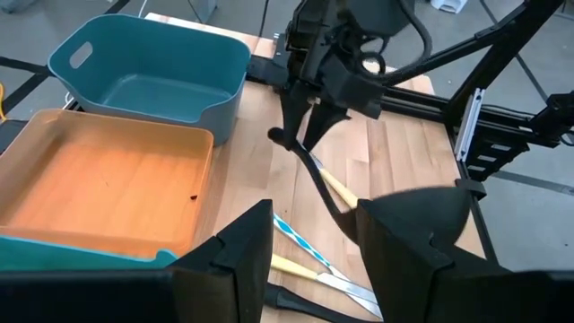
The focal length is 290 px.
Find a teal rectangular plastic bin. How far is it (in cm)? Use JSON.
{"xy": [144, 70], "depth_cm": 57.5}
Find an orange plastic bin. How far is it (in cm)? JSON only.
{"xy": [104, 174], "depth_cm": 44.5}
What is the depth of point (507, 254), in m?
1.511
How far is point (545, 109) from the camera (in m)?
0.675
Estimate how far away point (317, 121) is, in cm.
38.0
